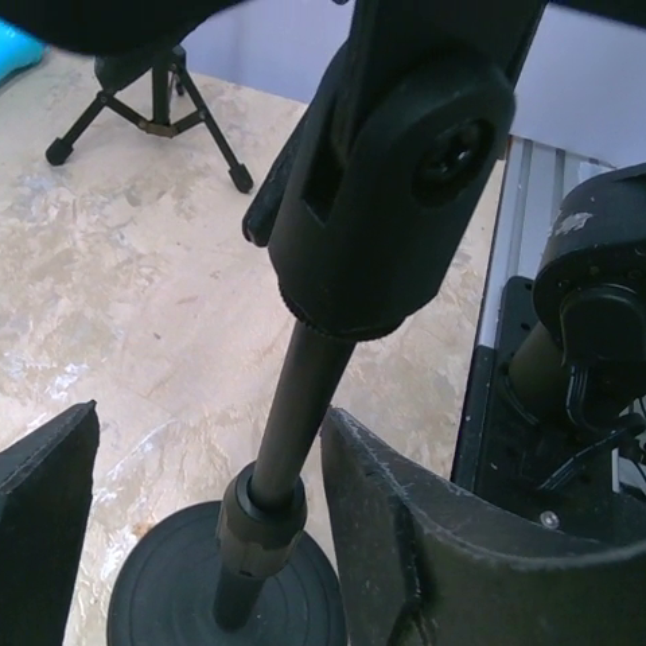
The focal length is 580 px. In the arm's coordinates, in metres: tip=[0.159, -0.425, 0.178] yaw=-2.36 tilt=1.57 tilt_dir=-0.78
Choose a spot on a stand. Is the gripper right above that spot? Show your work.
Stand: at (168, 70)
Where the gripper would land: (201, 601)
Error right in the picture ≈ -0.042 m
Error up in the picture ≈ 0.360 m
Picture right, in the arm's axes = (cos(yaw), sin(yaw)) = (cos(-2.36), sin(-2.36)) = (-0.710, -0.704)
Picture up, in the arm's axes = (-sin(yaw), cos(yaw)) = (0.704, -0.710)
Move = error right * picture right + error up * picture up = -0.042 * (-0.710, -0.704) + 0.360 * (0.704, -0.710) = (0.283, -0.226) m
Target = tip + move = (0.159, -0.425) + (0.283, -0.226) = (0.442, -0.651) m
Length of the move = sqrt(0.283^2 + (-0.226)^2) = 0.362 m
Lined up (within 0.02 m)? 0.362 >= 0.02, so no
